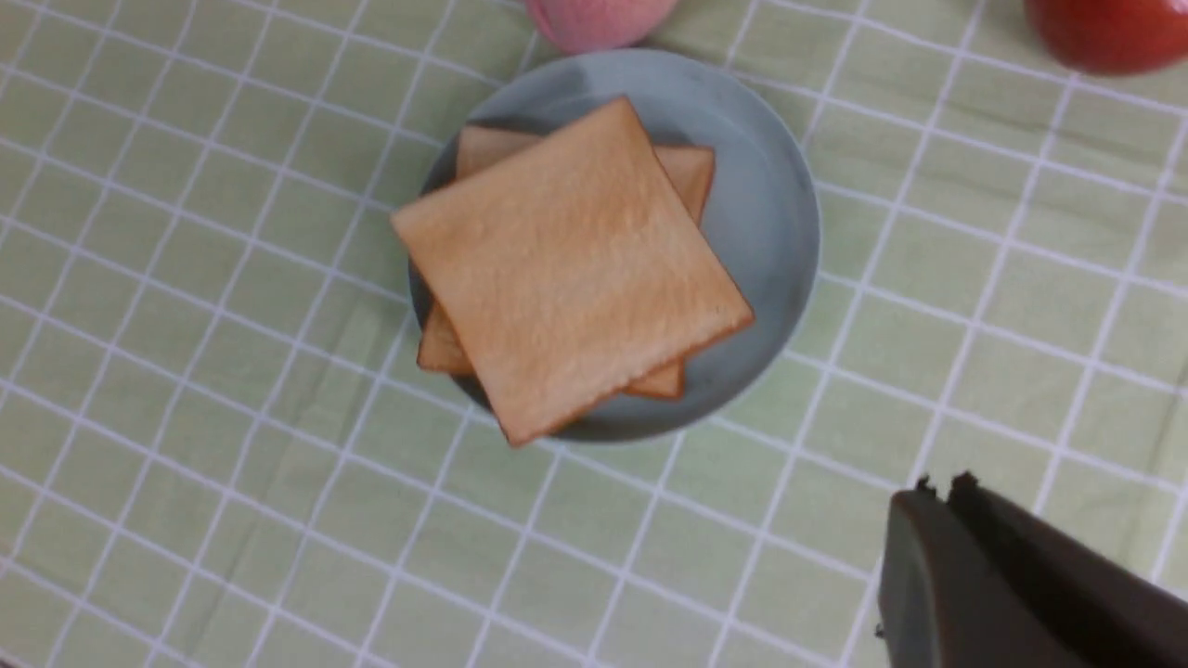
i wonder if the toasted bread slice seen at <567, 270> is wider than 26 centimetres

No

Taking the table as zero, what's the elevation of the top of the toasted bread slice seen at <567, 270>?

4.8 centimetres

